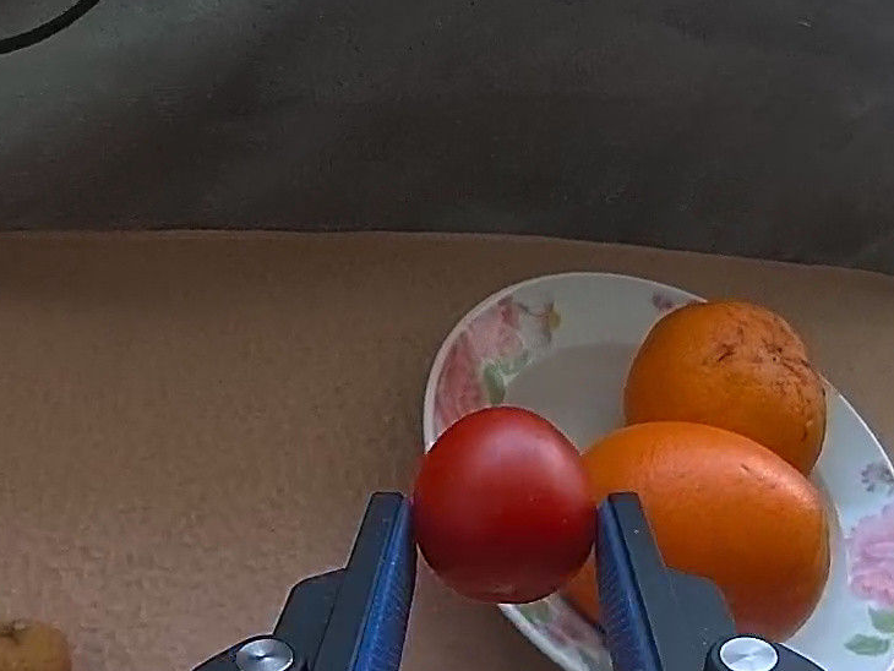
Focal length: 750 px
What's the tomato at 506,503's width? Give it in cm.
2.9 cm.
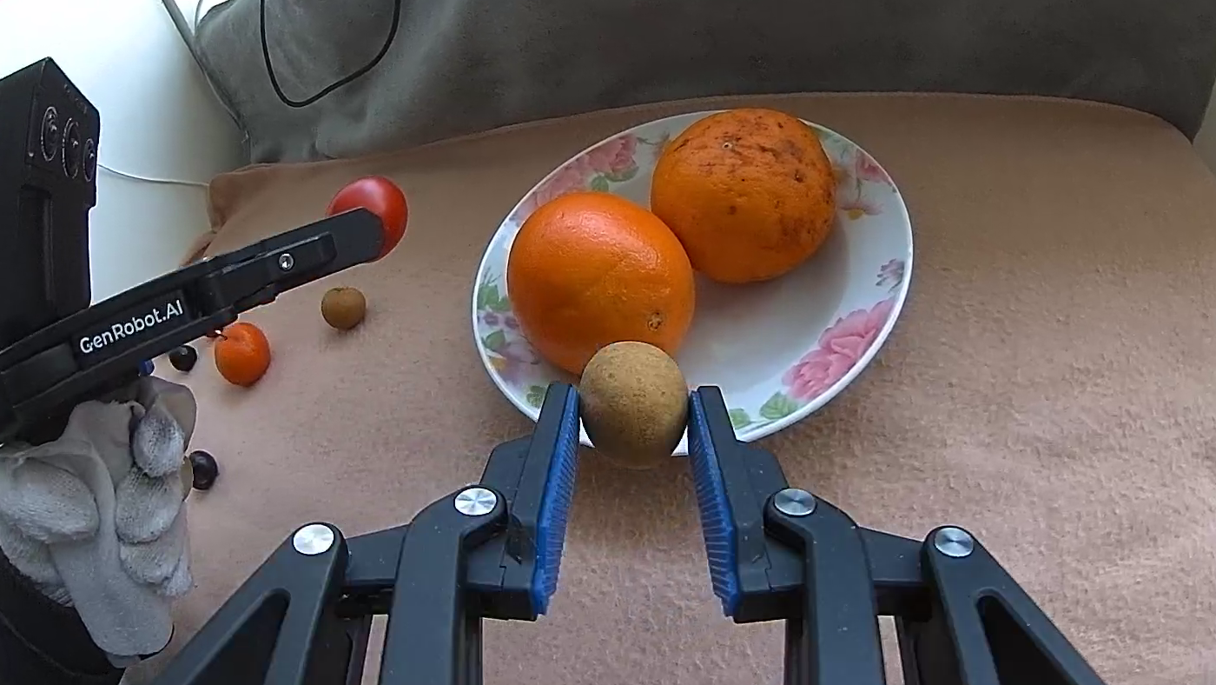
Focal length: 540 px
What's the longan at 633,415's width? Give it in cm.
2.4 cm.
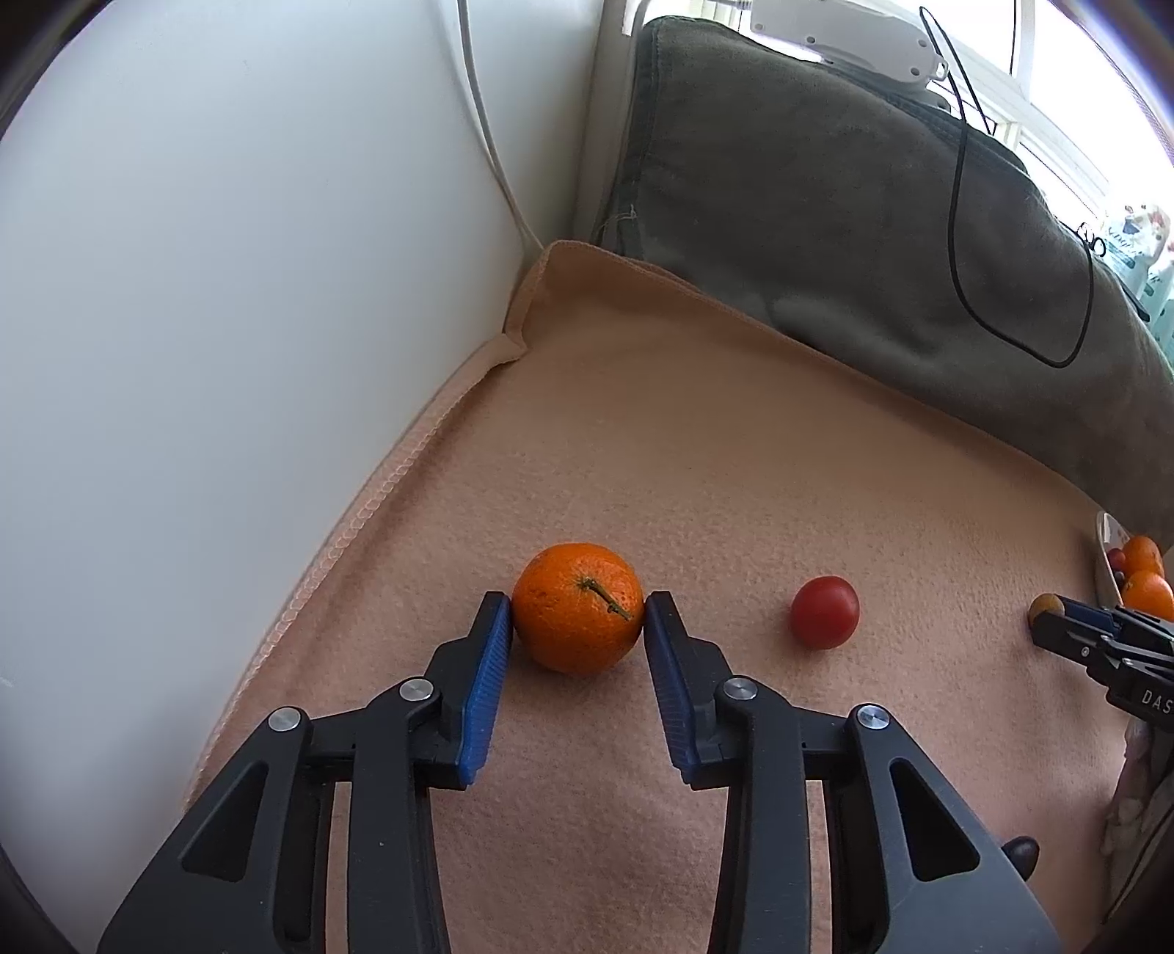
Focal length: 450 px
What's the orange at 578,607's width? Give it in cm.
3.4 cm.
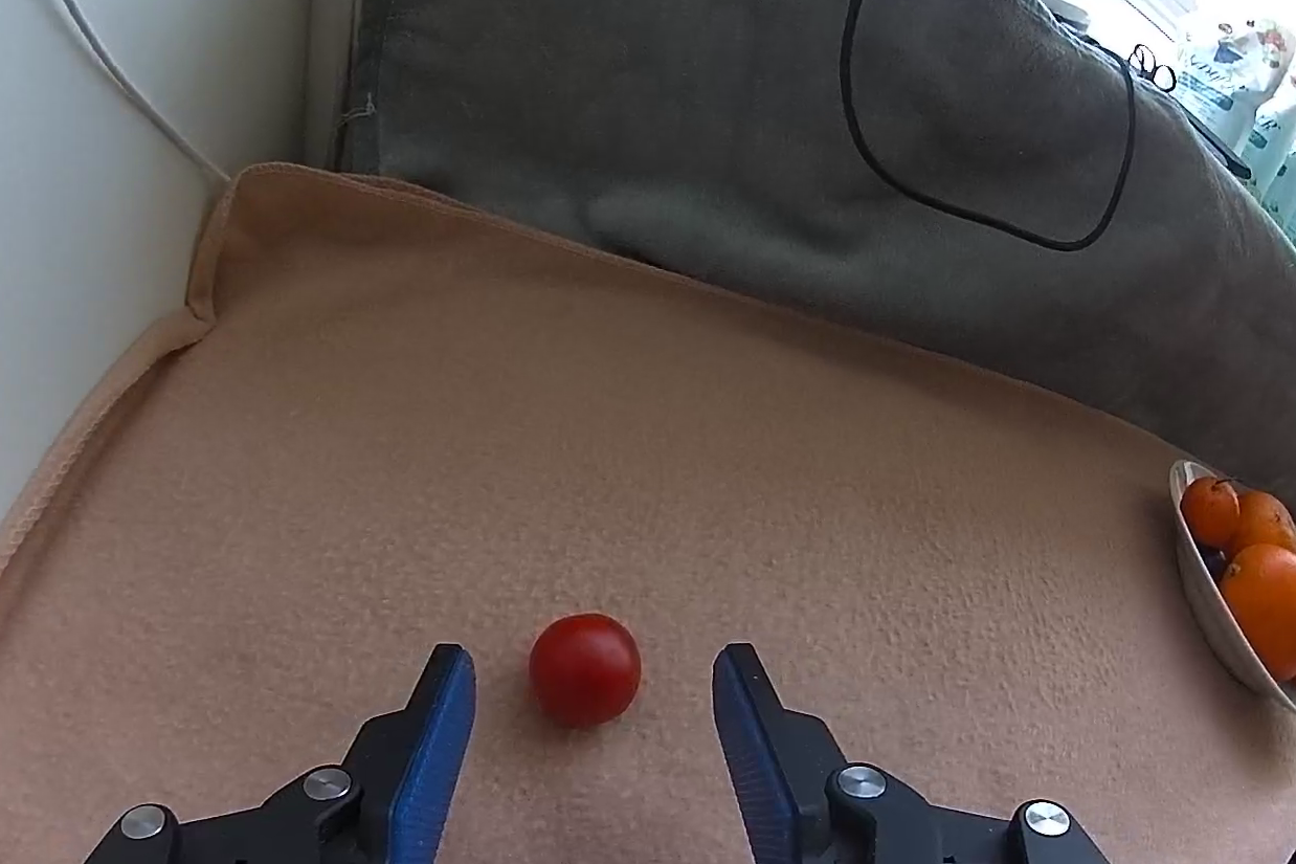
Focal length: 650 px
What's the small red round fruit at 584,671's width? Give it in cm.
2.5 cm.
